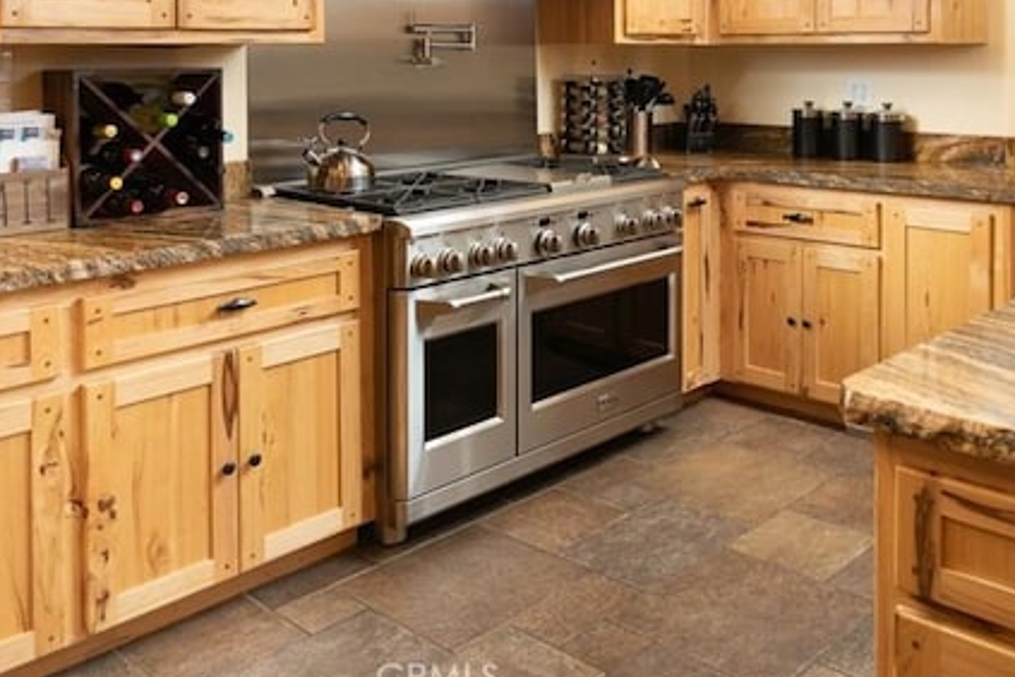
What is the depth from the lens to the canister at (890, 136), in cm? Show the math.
Opposite edges: (886, 102), (886, 163)
True size parallel to the image plane ≈ 24.2 cm
Size in pixels = 163 - 102 = 61 px
Focal length ≈ 1110 px
Distance from the camera = focal length · true size / size in pixels = 1110 · 24.2 / 61 = 440.4 cm
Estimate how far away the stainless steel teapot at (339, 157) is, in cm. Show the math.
Opposite edges: (341, 111), (341, 194)
True size parallel to the image plane ≈ 25.1 cm
Size in pixels = 194 - 111 = 83 px
Distance from the camera = focal length · true size / size in pixels = 1110 · 25.1 / 83 = 335.7 cm
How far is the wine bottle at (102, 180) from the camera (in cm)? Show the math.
Opposite edges: (75, 179), (123, 189)
True size parallel to the image plane ≈ 12.5 cm
Size in pixels = √((123 - 75)² + (189 - 179)²) = 49 px
Distance from the camera = focal length · true size / size in pixels = 1110 · 12.5 / 49 = 283.2 cm
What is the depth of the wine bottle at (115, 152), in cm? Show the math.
Opposite edges: (86, 155), (147, 155)
True size parallel to the image plane ≈ 15.6 cm
Size in pixels = 147 - 86 = 61 px
Distance from the camera = focal length · true size / size in pixels = 1110 · 15.6 / 61 = 283.9 cm
